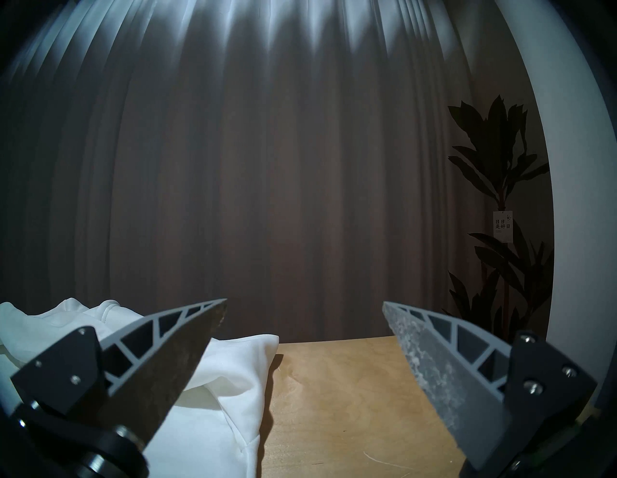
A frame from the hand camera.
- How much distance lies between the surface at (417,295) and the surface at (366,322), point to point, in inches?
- About 10.4 in
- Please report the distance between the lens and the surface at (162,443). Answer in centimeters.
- About 17.2 cm
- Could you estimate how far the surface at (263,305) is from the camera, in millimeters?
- About 991 mm
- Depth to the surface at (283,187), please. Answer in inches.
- About 39.6 in
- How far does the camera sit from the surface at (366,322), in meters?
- About 1.020 m
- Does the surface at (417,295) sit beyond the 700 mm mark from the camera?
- Yep
